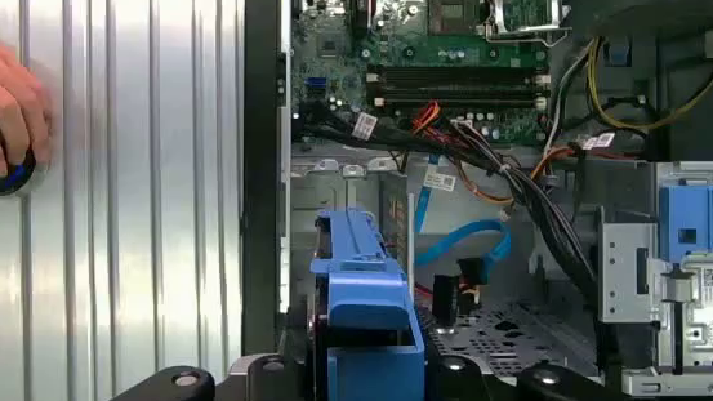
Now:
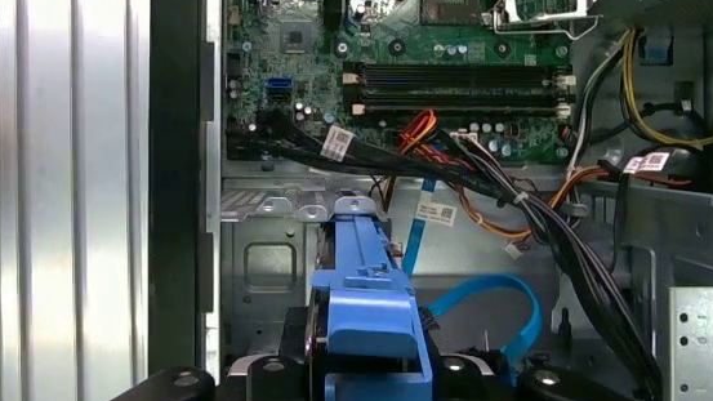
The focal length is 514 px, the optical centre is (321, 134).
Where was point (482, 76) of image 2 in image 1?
[476, 76]
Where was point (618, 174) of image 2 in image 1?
[579, 151]
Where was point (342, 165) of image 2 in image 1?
[368, 143]
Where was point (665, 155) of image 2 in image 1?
[612, 135]
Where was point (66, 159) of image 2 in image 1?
[146, 141]
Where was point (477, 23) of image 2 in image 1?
[473, 34]
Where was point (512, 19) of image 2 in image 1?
[500, 31]
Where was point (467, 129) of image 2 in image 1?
[464, 117]
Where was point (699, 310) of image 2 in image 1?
[623, 239]
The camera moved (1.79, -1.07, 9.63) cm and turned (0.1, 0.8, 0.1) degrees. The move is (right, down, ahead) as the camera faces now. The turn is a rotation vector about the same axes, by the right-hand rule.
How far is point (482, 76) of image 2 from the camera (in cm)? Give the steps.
In image 1: (476, 76)
Lens distortion: small
With the camera's turn undone = (476, 76) rotated by (-0.1, -0.8, -0.1) degrees = (468, 77)
Shift in x = 468 - 482 = -14 px
Pixels from centre = 468 - 321 = 147 px
Depth = (focal length * move right - pixels from centre * move ahead) / shift = (514 * 1.79 - 147 * 9.63) / (-14) = (920.06 - 1415.61) / (-14) = -495.55 / (-14) = 35.4 cm
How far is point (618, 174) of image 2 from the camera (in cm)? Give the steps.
In image 1: (579, 151)
Lens distortion: small
With the camera's turn undone = (579, 151) rotated by (-0.1, -0.8, -0.1) degrees = (570, 151)
Shift in x = 570 - 618 = -48 px
Pixels from centre = 570 - 321 = 249 px
Depth = (focal length * move right - pixels from centre * move ahead) / shift = (514 * 1.79 - 249 * 9.63) / (-48) = (920.06 - 2397.87) / (-48) = -1477.81 / (-48) = 30.8 cm
